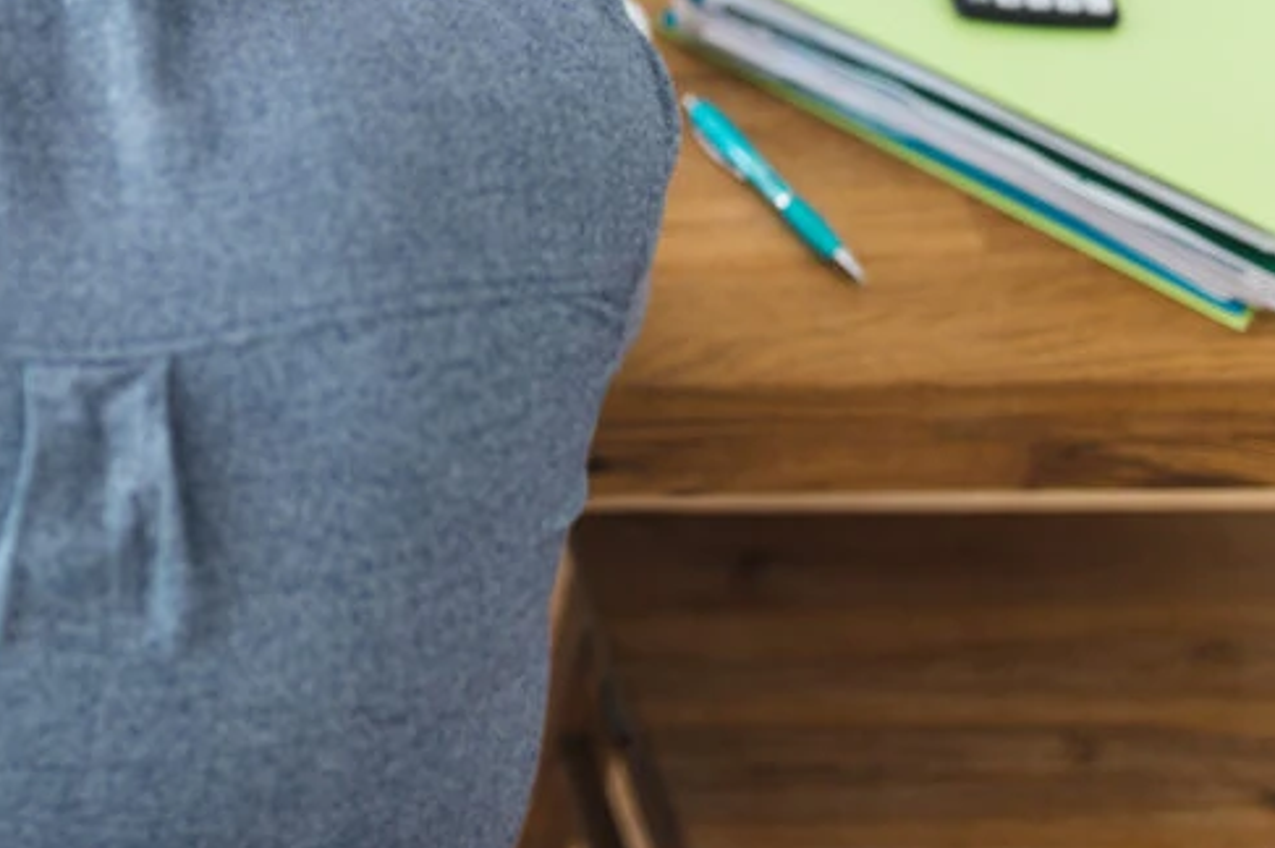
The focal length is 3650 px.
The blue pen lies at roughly 1.6 metres from the camera.
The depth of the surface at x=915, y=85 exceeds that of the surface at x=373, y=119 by 0.3 metres.
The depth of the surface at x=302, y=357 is 1.2 metres.
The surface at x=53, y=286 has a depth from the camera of 1.2 metres.
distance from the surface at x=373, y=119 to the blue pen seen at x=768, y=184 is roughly 0.4 metres
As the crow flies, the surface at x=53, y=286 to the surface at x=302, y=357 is 0.1 metres.
